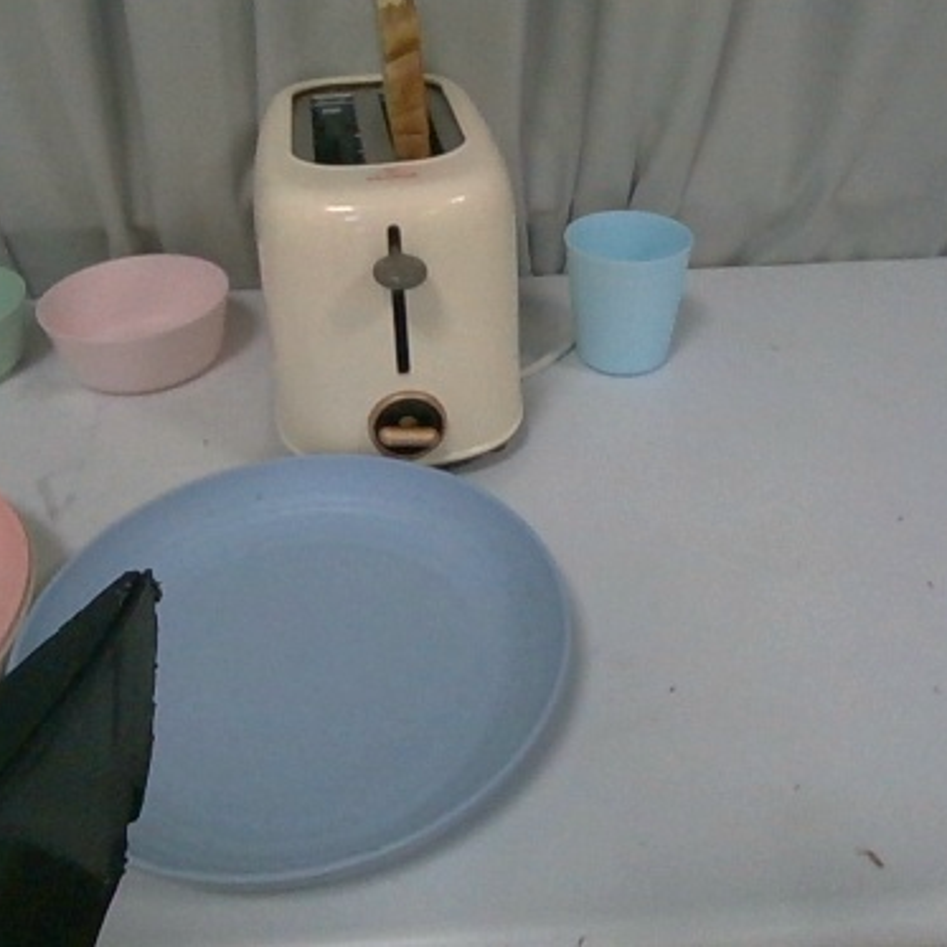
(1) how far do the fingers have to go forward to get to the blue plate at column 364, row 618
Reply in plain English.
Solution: Only counting the approach direction, the blue plate is forward of the fingertip plane by 255 mm.
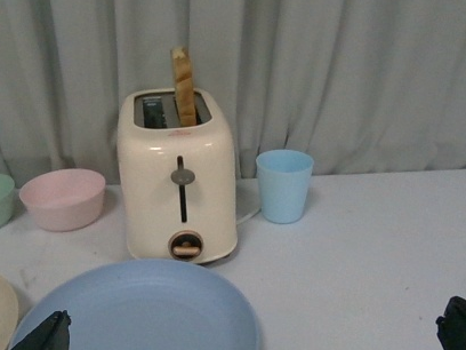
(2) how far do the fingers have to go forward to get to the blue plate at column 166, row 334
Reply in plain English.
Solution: Only counting the approach direction, the blue plate is forward of the fingertip plane by 253 mm.
